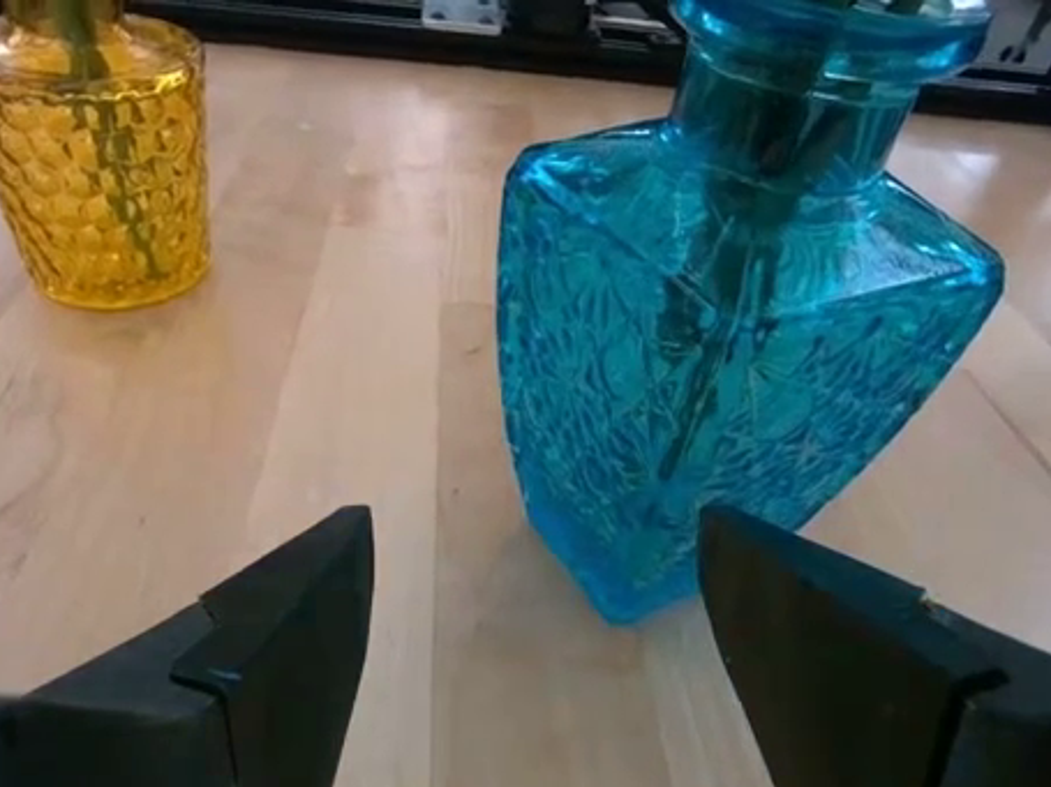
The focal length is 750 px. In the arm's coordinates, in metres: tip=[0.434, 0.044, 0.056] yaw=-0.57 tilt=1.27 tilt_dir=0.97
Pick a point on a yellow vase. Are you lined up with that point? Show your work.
Yellow vase: pixel (84, 151)
Going straight down, the gripper lands at: (496, 767)
Gap right in the picture ≈ -0.124 m
Gap up in the picture ≈ 0.144 m
Picture right, in the arm's axes = (cos(yaw), sin(yaw)) = (cos(-0.57), sin(-0.57)) = (0.842, -0.540)
Picture up, in the arm's axes = (-sin(yaw), cos(yaw)) = (0.540, 0.842)
Move = gap right * picture right + gap up * picture up = -0.124 * (0.842, -0.540) + 0.144 * (0.540, 0.842) = (-0.027, 0.188) m
Goal = tip + move = (0.434, 0.044) + (-0.027, 0.188) = (0.407, 0.232) m
Length of the move = sqrt((-0.027)^2 + 0.188^2) = 0.190 m
Lined up (within 0.02 m)? 0.190 >= 0.02, so no
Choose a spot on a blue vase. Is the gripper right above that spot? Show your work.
Blue vase: pixel (740, 347)
Going straight down, the gripper lands at: (496, 767)
Gap right in the picture ≈ 0.024 m
Gap up in the picture ≈ 0.011 m
Picture right, in the arm's axes = (cos(yaw), sin(yaw)) = (cos(-0.57), sin(-0.57)) = (0.842, -0.540)
Picture up, in the arm's axes = (-sin(yaw), cos(yaw)) = (0.540, 0.842)
Move = gap right * picture right + gap up * picture up = 0.024 * (0.842, -0.540) + 0.011 * (0.540, 0.842) = (0.026, -0.004) m
Goal = tip + move = (0.434, 0.044) + (0.026, -0.004) = (0.460, 0.040) m
Length of the move = sqrt(0.026^2 + (-0.004)^2) = 0.026 m
Lined up (within 0.02 m)? 0.026 >= 0.02, so no
